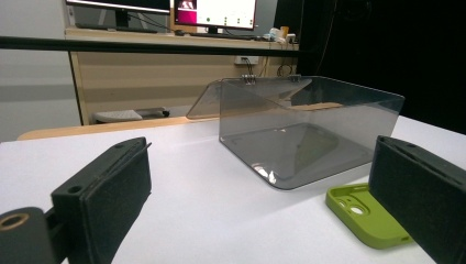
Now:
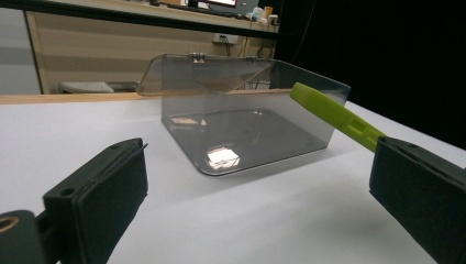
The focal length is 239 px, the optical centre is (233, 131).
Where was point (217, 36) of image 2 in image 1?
[238, 59]
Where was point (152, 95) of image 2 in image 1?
[199, 117]
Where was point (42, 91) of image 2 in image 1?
[82, 122]
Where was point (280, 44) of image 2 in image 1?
[301, 61]
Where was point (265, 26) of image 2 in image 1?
[284, 45]
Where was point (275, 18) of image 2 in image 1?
[292, 36]
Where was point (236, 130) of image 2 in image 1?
[307, 144]
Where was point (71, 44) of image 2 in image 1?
[107, 77]
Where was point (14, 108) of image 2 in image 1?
[90, 137]
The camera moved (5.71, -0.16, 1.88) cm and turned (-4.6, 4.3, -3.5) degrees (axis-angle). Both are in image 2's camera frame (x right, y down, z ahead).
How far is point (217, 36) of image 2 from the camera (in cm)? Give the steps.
In image 1: (238, 59)
Lens distortion: small
Without the rotation = (238, 59) rotated by (4.6, -4.3, 3.5) degrees = (225, 37)
Shift in x = 225 - 217 = 8 px, too small to triangulate
Depth ≈ 152.6 cm
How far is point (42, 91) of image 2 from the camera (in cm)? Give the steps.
In image 1: (82, 122)
Lens distortion: small
Without the rotation = (82, 122) rotated by (4.6, -4.3, 3.5) degrees = (56, 91)
Shift in x = 56 - 42 = 14 px
Pixels from centre = 56 - 233 = -177 px
Depth = (focal length * move right - pixels from centre * move ahead) / shift = (239 * 5.71 - (-177) * 1.88) / 14 = (1364.69 - (-332.76)) / 14 = 1697.45 / 14 = 121.2 cm
